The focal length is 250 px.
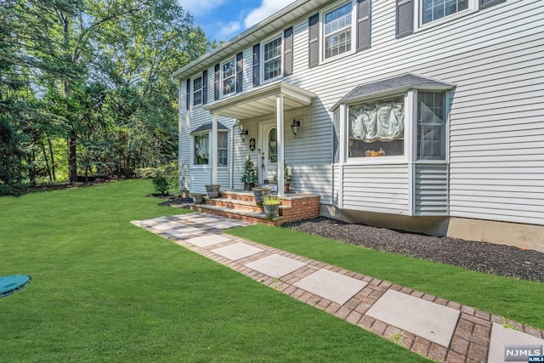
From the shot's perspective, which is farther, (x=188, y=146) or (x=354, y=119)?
(x=188, y=146)

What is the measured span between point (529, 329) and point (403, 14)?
20.7 feet

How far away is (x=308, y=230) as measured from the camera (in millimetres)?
5750

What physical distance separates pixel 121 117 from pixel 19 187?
7.66 metres

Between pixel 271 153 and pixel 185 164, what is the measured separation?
215 inches

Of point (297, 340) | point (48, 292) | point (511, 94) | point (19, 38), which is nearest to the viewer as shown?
point (297, 340)

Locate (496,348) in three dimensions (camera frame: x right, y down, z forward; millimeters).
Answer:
(1736, 1293, 1930)

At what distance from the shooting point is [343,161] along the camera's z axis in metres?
6.26

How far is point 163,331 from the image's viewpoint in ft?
6.81

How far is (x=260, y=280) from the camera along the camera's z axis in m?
3.19

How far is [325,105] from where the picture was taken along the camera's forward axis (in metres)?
7.21

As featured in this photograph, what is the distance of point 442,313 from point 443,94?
4663mm

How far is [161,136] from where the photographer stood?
18.4 metres

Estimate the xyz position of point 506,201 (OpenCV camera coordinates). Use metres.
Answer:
(4.30, 0.38, 4.59)

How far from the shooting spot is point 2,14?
30.8 feet

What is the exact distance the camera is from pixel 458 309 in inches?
97.0

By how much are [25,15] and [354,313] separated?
52.9 ft

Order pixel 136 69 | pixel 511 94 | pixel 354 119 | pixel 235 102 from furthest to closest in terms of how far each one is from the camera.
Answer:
pixel 136 69 → pixel 235 102 → pixel 354 119 → pixel 511 94

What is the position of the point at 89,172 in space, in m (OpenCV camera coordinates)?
(-13.46, -0.69, 18.45)

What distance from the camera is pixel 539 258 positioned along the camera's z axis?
12.6ft

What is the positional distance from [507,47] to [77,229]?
31.8 feet

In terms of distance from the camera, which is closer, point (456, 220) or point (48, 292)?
point (48, 292)
